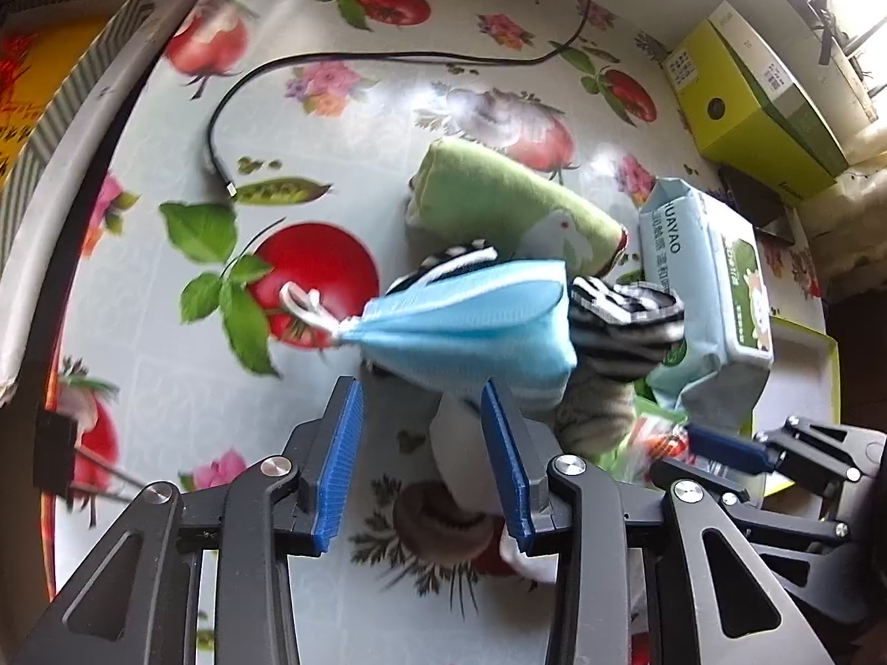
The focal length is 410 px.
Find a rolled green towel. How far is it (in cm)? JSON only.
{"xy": [505, 200], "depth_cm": 18.7}
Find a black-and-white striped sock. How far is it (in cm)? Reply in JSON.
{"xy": [625, 319], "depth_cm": 13.7}
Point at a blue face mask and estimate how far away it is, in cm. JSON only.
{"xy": [467, 324], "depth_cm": 13.9}
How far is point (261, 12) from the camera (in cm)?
22.4
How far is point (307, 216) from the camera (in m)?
0.210
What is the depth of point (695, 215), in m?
0.217
